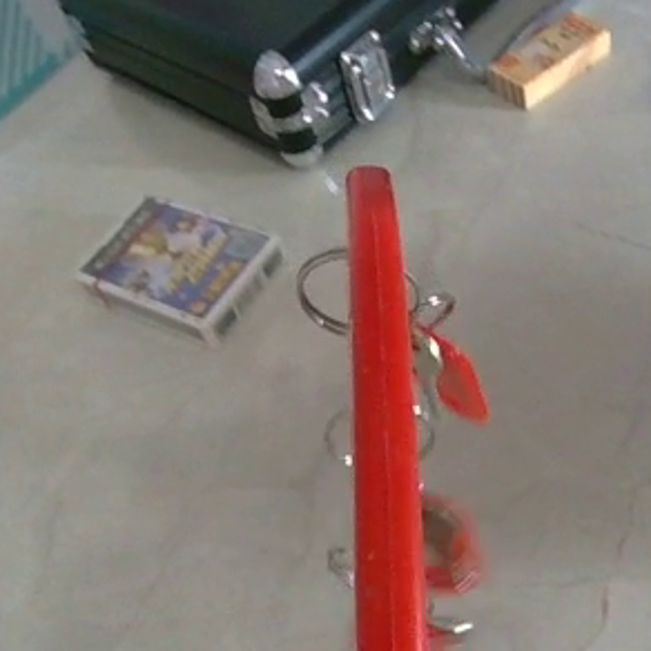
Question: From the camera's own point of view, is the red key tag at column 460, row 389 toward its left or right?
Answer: Right.

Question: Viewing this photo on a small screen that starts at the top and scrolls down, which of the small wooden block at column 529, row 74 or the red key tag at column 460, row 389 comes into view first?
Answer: The small wooden block.

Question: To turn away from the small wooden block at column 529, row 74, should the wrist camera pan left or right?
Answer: Left.

